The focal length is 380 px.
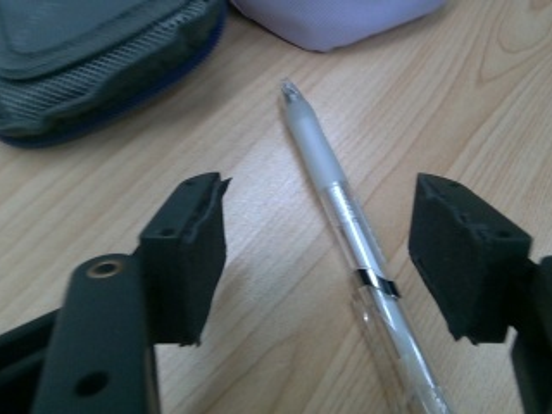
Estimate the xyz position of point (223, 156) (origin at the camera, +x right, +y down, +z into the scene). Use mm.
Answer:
(-20, -19, 145)

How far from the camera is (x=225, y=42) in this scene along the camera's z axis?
0.172 metres

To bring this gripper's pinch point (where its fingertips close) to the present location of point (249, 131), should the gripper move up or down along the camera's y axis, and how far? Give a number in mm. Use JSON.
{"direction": "up", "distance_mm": 32}

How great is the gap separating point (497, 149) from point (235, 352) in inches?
5.14

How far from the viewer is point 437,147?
0.150 m

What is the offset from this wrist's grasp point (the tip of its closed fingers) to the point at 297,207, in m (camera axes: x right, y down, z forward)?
(-0.008, -0.002, 0.025)

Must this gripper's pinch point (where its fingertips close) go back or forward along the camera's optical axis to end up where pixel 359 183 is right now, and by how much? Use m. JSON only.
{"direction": "forward", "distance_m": 0.030}

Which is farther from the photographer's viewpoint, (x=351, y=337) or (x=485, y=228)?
(x=351, y=337)

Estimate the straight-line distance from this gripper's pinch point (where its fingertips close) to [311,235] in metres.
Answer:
0.022

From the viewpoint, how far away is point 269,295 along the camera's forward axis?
0.122 m

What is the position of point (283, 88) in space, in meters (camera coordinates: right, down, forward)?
(0.003, -0.048, 0.153)

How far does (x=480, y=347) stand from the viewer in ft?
0.377

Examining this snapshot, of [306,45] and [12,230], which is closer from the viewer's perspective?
[12,230]

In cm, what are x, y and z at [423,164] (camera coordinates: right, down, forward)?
(5.9, -1.7, 14.6)

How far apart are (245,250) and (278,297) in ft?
0.063

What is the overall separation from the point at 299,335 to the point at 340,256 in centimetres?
3.0

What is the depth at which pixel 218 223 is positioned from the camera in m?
0.094

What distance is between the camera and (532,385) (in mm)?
63

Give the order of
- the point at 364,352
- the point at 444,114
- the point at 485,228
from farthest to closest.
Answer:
the point at 444,114 → the point at 364,352 → the point at 485,228

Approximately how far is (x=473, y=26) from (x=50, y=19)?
0.627 feet

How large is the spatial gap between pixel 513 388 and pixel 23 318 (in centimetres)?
15.1

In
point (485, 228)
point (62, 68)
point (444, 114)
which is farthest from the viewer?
point (444, 114)

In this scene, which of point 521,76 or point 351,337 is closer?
point 351,337

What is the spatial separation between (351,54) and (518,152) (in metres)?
0.085

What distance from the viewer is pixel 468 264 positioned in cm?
7.5

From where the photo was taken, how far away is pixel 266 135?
0.491 feet

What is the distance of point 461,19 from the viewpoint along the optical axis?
0.187m
